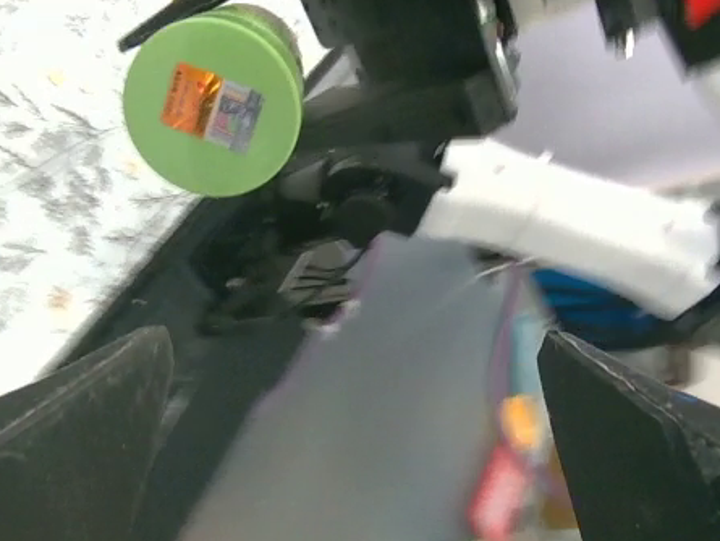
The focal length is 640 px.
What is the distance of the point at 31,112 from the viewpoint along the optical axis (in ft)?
1.145

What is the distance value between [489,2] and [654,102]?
0.492 metres

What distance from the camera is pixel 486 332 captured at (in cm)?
76.9

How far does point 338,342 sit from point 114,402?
42.4 cm

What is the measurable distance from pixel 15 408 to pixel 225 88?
108mm

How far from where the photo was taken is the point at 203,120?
0.582 ft

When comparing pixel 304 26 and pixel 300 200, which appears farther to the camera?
pixel 304 26

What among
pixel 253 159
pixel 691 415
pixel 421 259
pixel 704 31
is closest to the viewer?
pixel 691 415

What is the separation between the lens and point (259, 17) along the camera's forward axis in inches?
7.11

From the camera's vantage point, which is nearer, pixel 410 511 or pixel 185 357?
pixel 185 357

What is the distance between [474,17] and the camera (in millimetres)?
201

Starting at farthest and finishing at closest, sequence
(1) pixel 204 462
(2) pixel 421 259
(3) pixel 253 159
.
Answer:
1. (2) pixel 421 259
2. (1) pixel 204 462
3. (3) pixel 253 159

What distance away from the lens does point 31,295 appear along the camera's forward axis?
33.4 cm

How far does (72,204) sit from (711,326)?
0.408 m

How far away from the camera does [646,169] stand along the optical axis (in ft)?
2.214

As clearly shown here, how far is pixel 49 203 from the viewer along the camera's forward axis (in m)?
0.350

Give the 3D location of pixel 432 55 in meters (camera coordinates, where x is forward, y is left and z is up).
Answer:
(0.222, -0.026, 0.075)

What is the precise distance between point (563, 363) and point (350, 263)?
437 mm

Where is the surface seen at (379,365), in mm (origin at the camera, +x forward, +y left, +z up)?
(580, -18, -86)

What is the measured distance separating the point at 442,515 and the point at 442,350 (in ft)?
0.542

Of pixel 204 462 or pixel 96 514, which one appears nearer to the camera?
pixel 96 514

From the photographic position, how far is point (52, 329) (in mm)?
341

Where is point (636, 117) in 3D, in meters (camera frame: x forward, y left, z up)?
(0.637, -0.280, 0.155)
